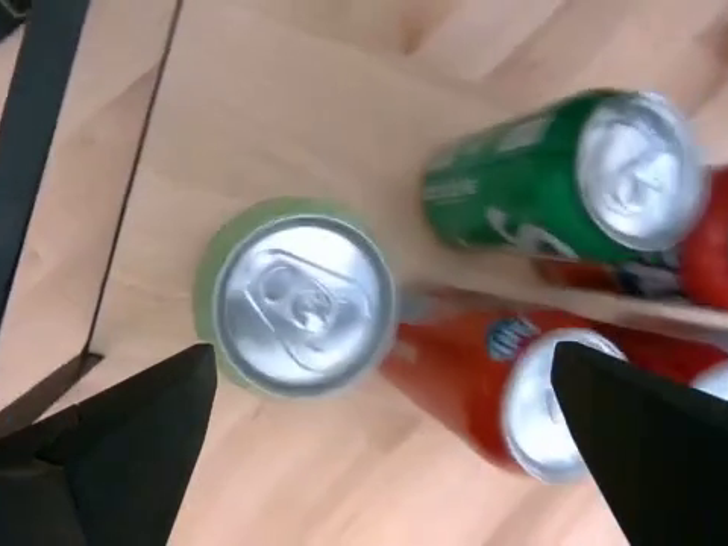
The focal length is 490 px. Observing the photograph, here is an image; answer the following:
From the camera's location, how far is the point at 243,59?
249 mm

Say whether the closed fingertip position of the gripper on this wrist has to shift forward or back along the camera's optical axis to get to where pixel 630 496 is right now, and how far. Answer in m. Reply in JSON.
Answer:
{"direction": "back", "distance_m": 0.025}

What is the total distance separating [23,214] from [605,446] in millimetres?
128

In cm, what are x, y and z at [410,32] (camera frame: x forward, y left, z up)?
(31.8, -3.0, 15.5)

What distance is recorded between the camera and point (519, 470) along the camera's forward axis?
177 mm

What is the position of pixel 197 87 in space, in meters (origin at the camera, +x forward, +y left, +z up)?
(0.242, 0.083, 0.093)

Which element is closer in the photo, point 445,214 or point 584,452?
point 584,452

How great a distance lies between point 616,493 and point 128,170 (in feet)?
0.90

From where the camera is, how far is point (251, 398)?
0.30m

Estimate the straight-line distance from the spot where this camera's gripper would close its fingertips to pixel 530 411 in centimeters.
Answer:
8.4

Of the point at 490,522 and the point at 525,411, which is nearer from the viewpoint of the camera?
the point at 525,411

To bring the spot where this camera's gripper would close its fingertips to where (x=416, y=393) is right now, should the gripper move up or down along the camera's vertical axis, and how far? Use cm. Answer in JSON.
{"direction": "down", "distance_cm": 3.9}

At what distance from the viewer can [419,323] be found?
23.7cm

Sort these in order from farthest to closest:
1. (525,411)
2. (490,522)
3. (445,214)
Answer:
1. (490,522)
2. (445,214)
3. (525,411)

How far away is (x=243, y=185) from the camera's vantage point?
0.831 ft

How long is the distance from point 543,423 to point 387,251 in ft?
0.45

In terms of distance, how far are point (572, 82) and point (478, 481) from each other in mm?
299

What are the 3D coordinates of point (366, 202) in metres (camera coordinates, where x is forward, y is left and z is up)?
(0.276, -0.001, 0.040)

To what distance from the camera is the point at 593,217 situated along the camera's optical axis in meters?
0.17

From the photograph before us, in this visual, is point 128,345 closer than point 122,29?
Yes

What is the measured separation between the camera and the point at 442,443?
34.9cm

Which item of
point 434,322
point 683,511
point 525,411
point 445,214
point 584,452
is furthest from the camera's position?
point 445,214

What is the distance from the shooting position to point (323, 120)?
0.870ft

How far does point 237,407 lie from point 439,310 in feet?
0.48

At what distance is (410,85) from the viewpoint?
280 millimetres

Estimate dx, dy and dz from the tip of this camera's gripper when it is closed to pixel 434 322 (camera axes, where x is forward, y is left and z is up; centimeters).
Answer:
(11.8, -2.6, -0.3)

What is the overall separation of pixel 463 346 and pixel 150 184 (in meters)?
0.17
